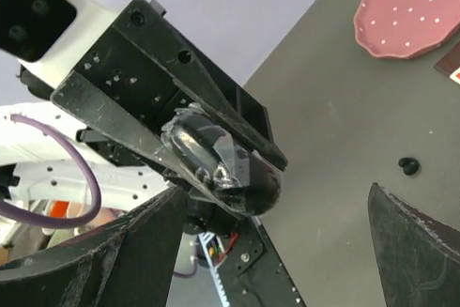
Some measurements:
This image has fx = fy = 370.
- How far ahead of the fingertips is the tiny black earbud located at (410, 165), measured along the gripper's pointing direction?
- 20.5 cm
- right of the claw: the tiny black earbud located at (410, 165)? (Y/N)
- Y
